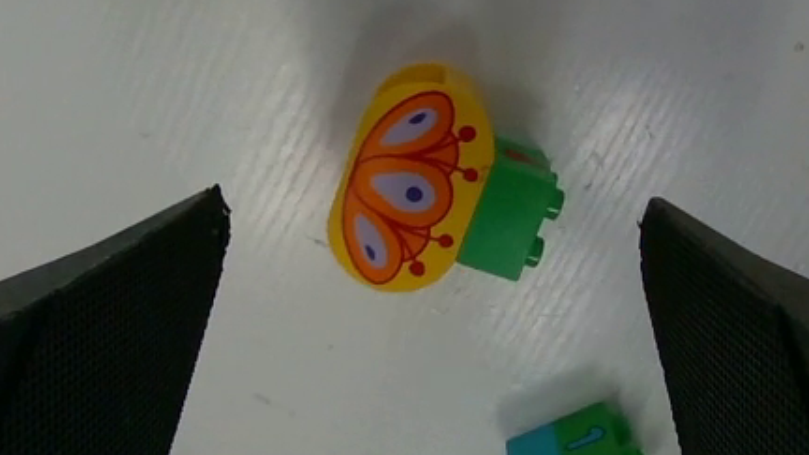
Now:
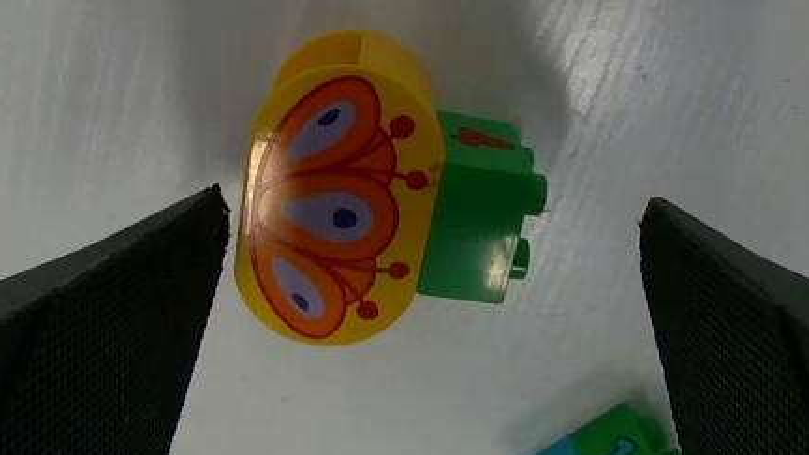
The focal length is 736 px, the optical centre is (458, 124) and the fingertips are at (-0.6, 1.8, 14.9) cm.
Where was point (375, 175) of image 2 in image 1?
[442, 165]
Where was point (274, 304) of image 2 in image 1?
[351, 250]
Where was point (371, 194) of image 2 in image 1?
[436, 179]
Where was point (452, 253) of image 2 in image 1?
[486, 235]
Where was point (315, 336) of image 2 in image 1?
[375, 281]
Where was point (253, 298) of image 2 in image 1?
[337, 244]
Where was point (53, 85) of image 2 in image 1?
[220, 69]
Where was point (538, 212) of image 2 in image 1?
[555, 218]
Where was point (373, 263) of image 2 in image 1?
[428, 231]
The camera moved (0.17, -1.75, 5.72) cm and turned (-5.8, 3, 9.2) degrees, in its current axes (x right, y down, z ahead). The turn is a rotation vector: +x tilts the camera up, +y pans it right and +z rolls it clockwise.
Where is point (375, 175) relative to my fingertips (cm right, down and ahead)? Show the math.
Match in image 1: (442, 165)
Lens distortion: small
Without the rotation = (442, 165) rotated by (5.8, -3, -9.2) degrees = (404, 96)
Parallax in y = 96 - 175 = -79 px
Pixels from centre = 96 - 124 = -28 px
Depth = (focal length · move down - pixels from centre · move ahead) / parallax = (736 · (-1.75) - (-28) · 5.72) / (-79) = (-1288 - (-160.16)) / (-79) = -1127.84 / (-79) = 14.3 cm
Right of the camera = (x - centre x) · depth / focal length = (375 - 458) · 14.3 / 736 = -1.6 cm
Down from the camera = (y - centre y) · depth / focal length = (175 - 124) · 14.3 / 736 = 1.0 cm
Offset = (right, down, depth) - fingertips = (-1.6, 1.0, 14.3) - (-0.6, 1.8, 14.9) = (-1.0, -0.8, -0.6) cm
Would closing now pinch that exact spot? yes
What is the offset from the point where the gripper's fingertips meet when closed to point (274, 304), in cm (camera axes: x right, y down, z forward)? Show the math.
Match in image 1: (351, 250)
Lens distortion: small
Without the rotation = (351, 250) rotated by (5.8, -3, -9.2) degrees = (329, 194)
Parallax in y = 194 - 304 = -110 px
Pixels from centre = 194 - 124 = 70 px
Depth = (focal length · move down - pixels from centre · move ahead) / parallax = (736 · (-1.75) - 70 · 5.72) / (-110) = (-1288 - 400.4) / (-110) = -1688.4 / (-110) = 15.3 cm
Right of the camera = (x - centre x) · depth / focal length = (274 - 458) · 15.3 / 736 = -3.8 cm
Down from the camera = (y - centre y) · depth / focal length = (304 - 124) · 15.3 / 736 = 3.7 cm
Offset = (right, down, depth) - fingertips = (-3.8, 3.7, 15.3) - (-0.6, 1.8, 14.9) = (-3.2, 1.9, 0.4) cm
Would closing now pinch that exact spot? maybe
